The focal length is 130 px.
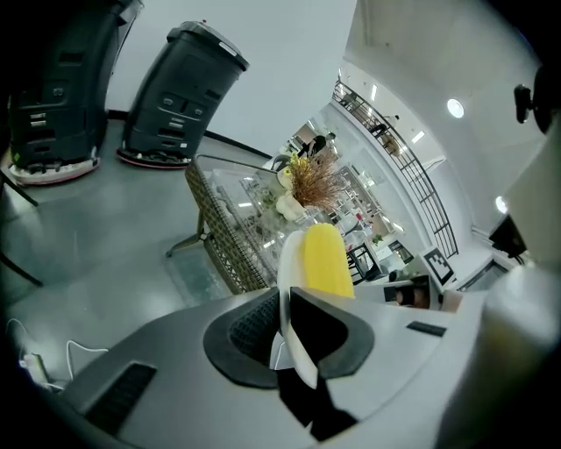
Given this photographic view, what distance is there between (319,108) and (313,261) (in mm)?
3808

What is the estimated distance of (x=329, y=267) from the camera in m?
0.126

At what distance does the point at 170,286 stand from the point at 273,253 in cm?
67.1

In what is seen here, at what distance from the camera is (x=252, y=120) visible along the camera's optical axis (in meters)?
1.855

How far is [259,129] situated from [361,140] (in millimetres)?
3587

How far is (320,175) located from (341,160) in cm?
501.7

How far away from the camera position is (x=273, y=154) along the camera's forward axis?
3.156 m

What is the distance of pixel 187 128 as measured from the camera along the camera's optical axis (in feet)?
2.402

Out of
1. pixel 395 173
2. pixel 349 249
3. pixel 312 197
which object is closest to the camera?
pixel 312 197

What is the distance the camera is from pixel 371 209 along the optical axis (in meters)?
4.402

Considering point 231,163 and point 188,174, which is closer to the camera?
point 188,174

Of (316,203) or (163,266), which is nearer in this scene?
(316,203)

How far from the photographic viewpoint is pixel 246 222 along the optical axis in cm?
33.9

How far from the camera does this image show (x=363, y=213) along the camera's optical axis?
178.15 inches

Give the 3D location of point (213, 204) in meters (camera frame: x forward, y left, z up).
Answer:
(0.275, 0.154, 0.045)

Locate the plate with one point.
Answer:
(287, 263)

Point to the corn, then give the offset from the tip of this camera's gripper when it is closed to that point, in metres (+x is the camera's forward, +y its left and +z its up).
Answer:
(323, 261), offset (0.018, -0.034, 0.016)

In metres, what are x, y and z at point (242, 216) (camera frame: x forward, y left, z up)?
(0.338, 0.104, 0.023)

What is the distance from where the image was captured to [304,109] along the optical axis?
2.316m
